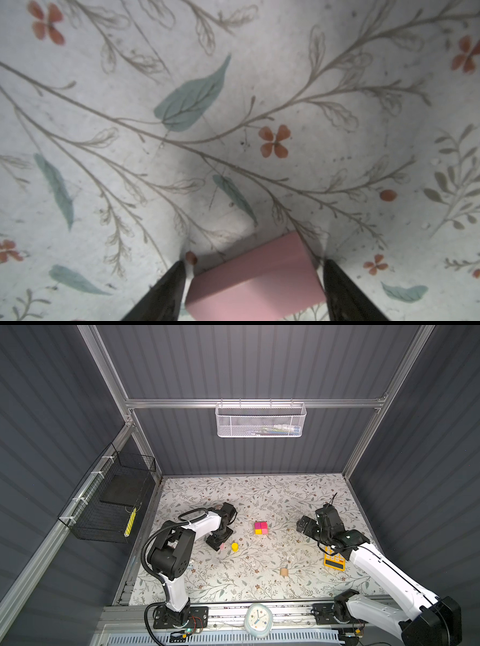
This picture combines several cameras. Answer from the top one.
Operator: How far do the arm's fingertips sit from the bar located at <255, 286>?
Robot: 1.2 centimetres
